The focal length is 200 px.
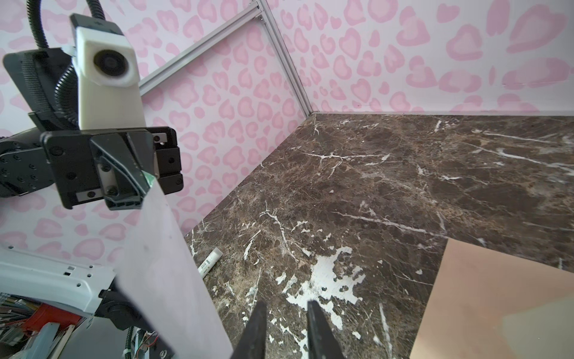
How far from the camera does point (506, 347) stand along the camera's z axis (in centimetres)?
20.4

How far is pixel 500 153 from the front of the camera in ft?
1.119

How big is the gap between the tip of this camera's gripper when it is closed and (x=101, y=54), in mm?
204

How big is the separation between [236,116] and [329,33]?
1.313ft

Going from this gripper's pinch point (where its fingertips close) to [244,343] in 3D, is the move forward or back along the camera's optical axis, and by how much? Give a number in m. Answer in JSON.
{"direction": "back", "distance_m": 0.029}

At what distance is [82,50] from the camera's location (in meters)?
0.143

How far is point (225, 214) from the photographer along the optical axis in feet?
2.120

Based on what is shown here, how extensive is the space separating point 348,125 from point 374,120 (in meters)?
0.078

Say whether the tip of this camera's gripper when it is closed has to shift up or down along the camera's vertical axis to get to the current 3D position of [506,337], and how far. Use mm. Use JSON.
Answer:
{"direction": "down", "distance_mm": 103}

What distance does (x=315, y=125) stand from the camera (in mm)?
755

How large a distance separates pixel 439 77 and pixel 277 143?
57.9 cm

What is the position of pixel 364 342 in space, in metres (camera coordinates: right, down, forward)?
(0.103, 0.199, 0.262)

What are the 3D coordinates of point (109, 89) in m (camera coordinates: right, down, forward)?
(-0.151, -0.073, 0.172)

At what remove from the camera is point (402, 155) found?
445 mm

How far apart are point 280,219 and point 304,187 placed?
0.103 metres

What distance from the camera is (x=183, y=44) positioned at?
62.2cm

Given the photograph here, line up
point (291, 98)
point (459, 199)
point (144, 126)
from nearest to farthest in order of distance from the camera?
point (144, 126)
point (459, 199)
point (291, 98)

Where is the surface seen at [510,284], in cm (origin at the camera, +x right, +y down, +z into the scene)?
(26.1, 11.3, 23.2)

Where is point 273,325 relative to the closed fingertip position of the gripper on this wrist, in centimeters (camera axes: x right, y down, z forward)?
(-1.9, 17.6, 24.1)

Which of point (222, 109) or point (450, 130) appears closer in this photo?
point (450, 130)

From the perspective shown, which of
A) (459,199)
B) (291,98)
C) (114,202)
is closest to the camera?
(114,202)

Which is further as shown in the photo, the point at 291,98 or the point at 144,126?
the point at 291,98

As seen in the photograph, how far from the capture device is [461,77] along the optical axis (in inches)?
16.90

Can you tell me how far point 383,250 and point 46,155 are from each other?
1.337 feet

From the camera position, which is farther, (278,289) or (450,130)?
(450,130)

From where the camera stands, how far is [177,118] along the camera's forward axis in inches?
26.10

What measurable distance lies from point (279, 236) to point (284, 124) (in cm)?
54.2
